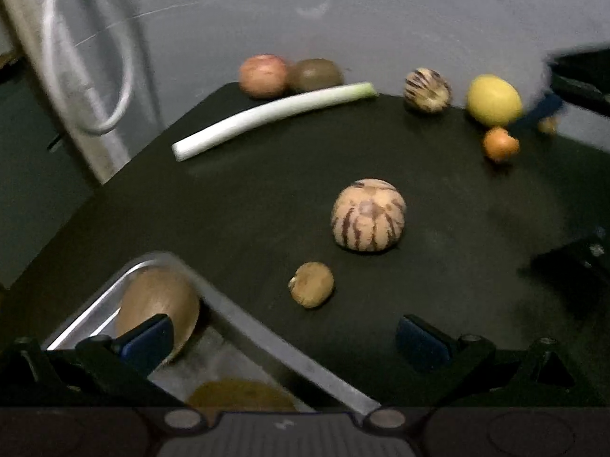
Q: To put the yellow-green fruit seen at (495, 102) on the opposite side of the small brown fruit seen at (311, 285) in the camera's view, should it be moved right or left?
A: left
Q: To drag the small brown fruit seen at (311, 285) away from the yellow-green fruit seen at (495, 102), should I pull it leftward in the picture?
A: yes
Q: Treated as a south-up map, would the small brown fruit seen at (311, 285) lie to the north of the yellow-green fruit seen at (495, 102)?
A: yes
